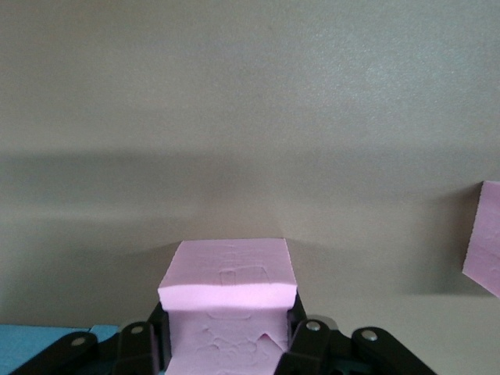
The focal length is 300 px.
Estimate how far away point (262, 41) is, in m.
0.16
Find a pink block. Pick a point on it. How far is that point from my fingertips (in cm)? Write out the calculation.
Where the fingertips would meet: pixel (231, 298), depth: about 16.4 cm
Pink block: pixel (481, 266), depth: about 17.6 cm
Forward = object depth - fingertip depth = 17.6 - 16.4 = 1.2 cm
Right of the fingertips: about 14.6 cm
Down from the fingertips: about -1.4 cm
Distance = sqrt(forward^2 + right^2 + down^2) = sqrt(1.2^2 + 14.6^2 + (-1.4)^2) = 14.7 cm
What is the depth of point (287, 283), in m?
0.13
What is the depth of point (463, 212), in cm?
18.2
